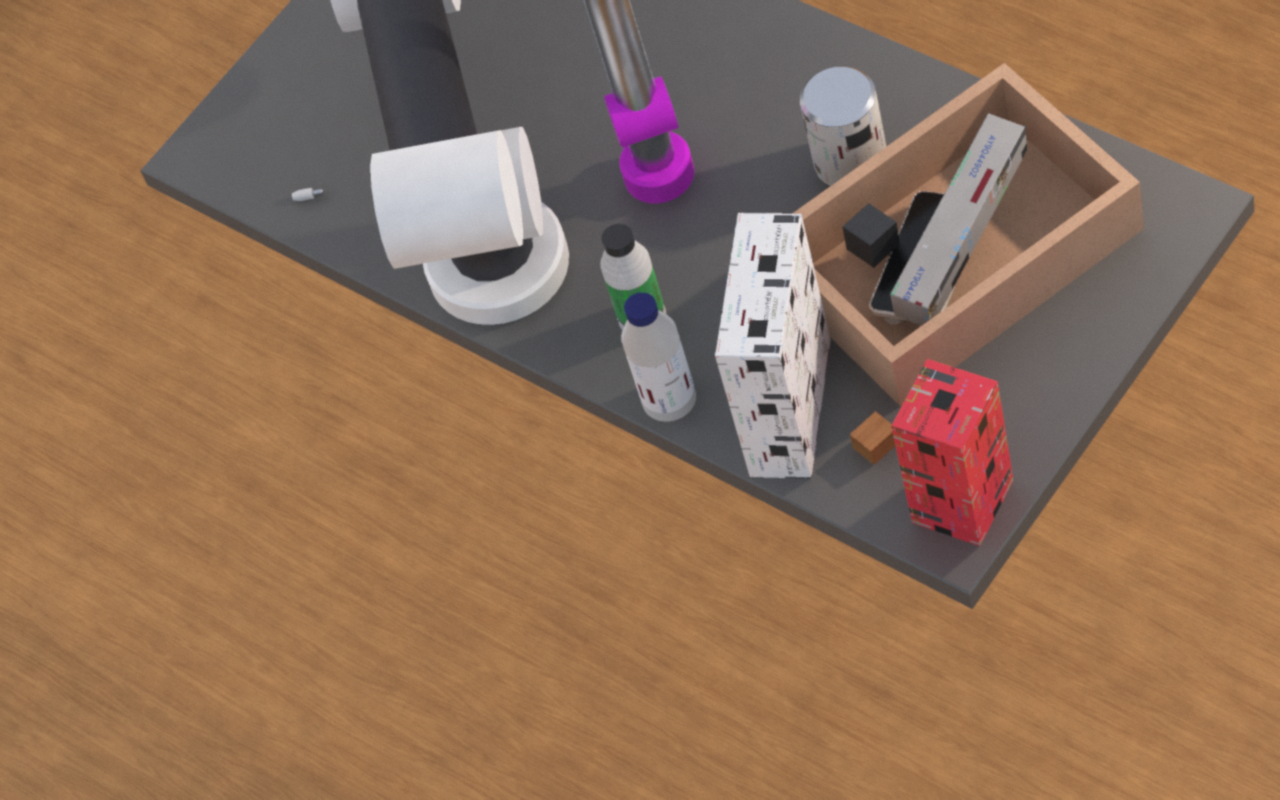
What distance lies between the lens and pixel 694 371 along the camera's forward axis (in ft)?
10.436

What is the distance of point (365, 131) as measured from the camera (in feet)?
11.220

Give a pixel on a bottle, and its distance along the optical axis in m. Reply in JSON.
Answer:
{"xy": [657, 360], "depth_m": 3.070}

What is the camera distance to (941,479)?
2.946 meters

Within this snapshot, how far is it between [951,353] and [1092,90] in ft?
4.641

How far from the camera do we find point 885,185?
10.535ft

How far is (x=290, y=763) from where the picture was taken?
409.0 cm

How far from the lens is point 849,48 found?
3.365 m

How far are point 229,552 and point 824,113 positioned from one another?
1.387 m

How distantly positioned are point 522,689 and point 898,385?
113.5cm

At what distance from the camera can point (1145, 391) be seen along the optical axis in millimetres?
4164

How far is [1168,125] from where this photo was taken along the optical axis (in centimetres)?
438.4

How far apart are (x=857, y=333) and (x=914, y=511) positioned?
0.184 metres

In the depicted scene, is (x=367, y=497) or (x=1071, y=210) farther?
(x=367, y=497)

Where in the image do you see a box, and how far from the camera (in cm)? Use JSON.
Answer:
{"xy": [953, 451], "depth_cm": 289.2}

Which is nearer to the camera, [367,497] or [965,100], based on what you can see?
[965,100]

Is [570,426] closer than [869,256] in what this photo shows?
No

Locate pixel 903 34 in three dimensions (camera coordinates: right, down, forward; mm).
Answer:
(362, -503, 4549)

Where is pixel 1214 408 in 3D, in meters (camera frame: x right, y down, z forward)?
(0.718, 0.011, 4.132)
